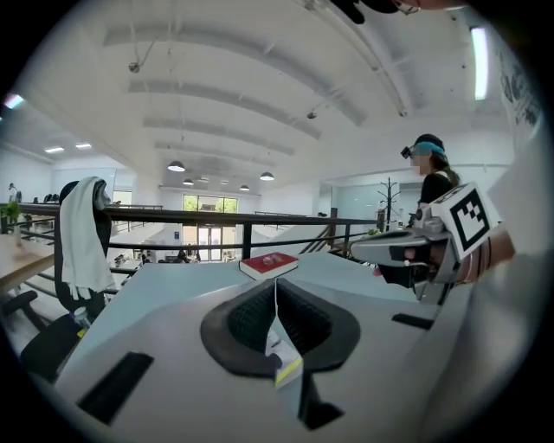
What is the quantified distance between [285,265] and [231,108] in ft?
13.028

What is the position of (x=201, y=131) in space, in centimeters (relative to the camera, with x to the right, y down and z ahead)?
(-233.1, -267.8, 327.4)

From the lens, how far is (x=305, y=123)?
11.014 ft

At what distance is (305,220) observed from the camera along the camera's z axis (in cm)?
119.3

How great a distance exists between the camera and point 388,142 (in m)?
2.371

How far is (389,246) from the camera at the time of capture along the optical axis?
0.417 ft

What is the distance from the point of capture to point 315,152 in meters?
4.352

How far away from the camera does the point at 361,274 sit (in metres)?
0.591

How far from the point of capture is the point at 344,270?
2.158 ft

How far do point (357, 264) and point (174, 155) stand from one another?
628.2 cm

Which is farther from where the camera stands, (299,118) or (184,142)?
(184,142)

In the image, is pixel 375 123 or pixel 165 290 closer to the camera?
pixel 165 290

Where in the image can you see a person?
(433, 177)

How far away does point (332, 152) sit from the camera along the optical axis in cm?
377.4

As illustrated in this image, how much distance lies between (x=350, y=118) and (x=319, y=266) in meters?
3.749

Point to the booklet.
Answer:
(281, 350)

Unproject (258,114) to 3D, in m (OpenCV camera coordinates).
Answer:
(-0.504, -2.881, 3.043)

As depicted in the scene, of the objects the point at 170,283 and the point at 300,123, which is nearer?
the point at 170,283

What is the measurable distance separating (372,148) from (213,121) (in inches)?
179.92
